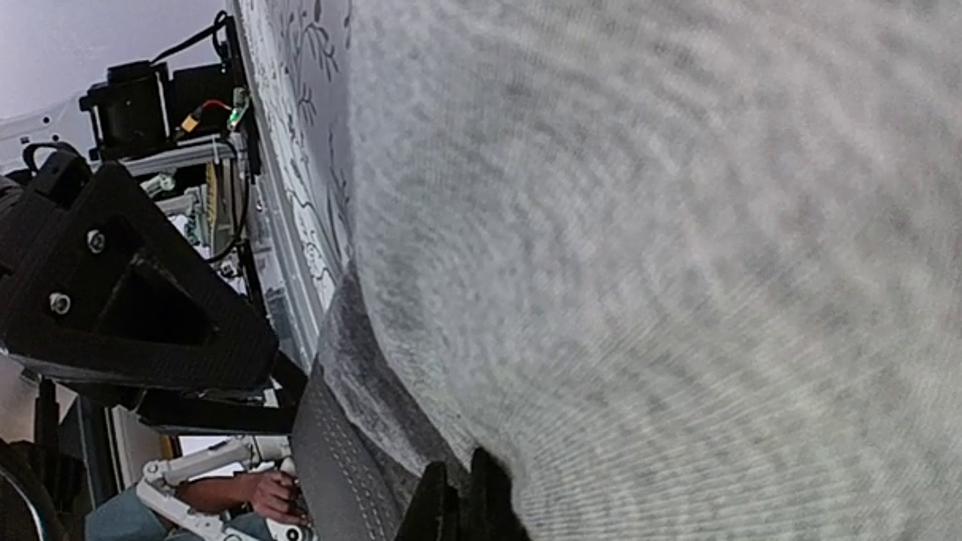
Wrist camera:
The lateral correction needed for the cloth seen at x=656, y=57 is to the right.
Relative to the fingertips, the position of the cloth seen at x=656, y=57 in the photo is higher.
